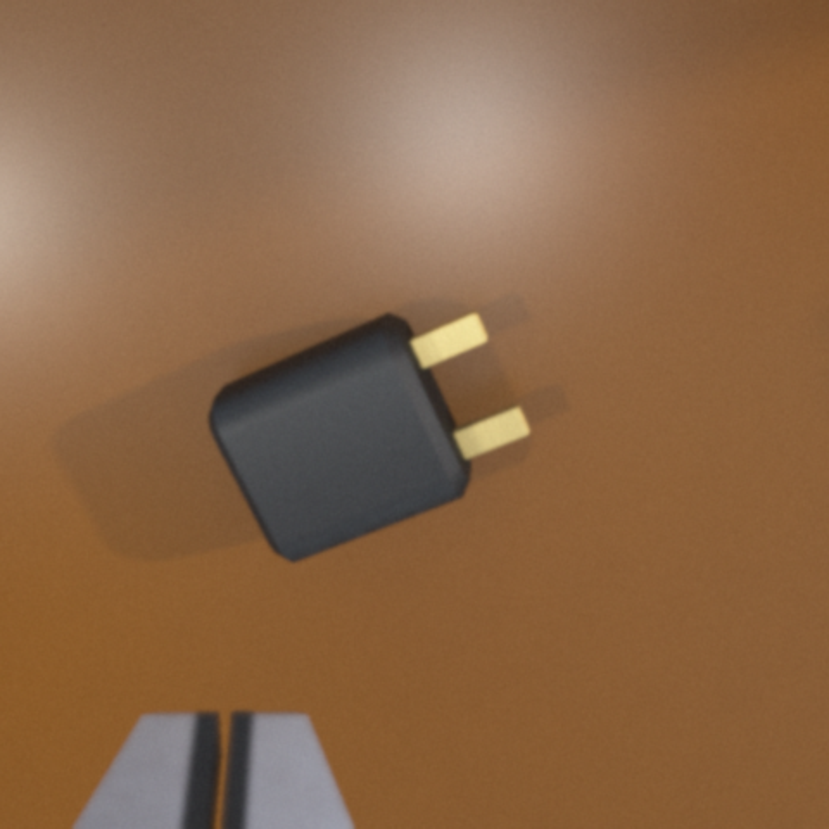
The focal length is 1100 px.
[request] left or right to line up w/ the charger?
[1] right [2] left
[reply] [1]
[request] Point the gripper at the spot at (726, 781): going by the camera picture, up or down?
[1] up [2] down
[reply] [2]
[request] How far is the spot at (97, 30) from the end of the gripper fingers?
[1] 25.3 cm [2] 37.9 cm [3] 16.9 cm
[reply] [3]
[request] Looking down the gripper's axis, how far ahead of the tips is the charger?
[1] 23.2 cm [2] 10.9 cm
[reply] [2]
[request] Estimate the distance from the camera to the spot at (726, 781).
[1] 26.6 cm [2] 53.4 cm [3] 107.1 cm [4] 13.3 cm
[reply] [1]
